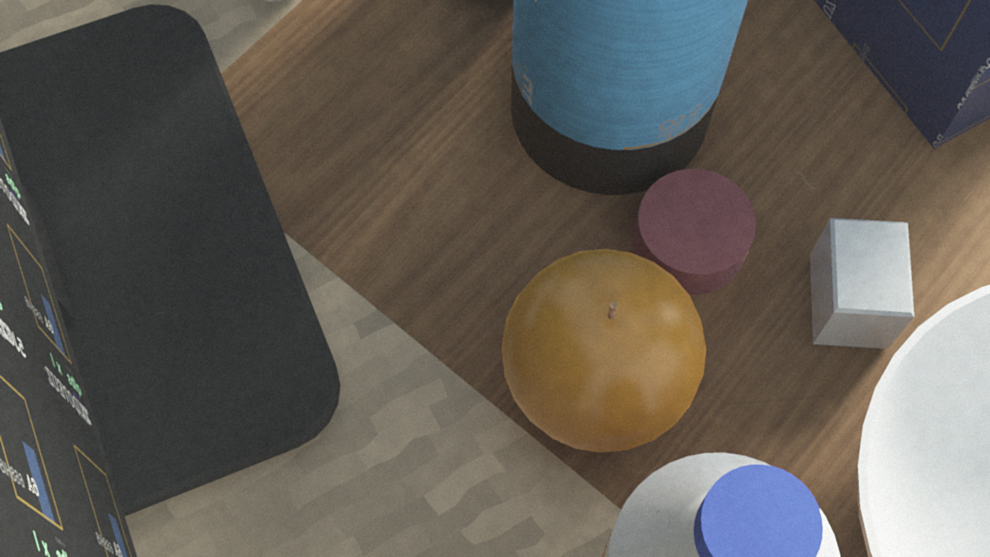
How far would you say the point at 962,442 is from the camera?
0.504 metres

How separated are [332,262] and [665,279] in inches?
5.80

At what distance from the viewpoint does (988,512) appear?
49.5 cm

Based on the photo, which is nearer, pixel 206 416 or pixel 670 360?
pixel 670 360

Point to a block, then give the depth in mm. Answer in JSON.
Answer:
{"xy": [860, 283], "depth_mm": 496}

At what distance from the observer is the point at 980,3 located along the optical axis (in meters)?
0.487

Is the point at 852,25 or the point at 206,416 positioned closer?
the point at 206,416

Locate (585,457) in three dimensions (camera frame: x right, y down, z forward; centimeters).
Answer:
(3.5, 7.1, 50.7)

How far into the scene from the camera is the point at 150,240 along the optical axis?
1.749ft

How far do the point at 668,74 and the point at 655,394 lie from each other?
116 mm

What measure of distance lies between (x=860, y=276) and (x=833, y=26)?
5.76 inches

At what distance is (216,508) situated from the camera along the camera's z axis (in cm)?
49.9

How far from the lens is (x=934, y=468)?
19.65 inches

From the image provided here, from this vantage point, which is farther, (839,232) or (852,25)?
(852,25)

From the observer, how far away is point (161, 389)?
1.665 ft

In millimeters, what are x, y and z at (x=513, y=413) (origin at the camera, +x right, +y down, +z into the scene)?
(7, 54, 515)

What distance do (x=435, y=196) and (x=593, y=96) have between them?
0.099 metres

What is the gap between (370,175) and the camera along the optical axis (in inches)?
21.91
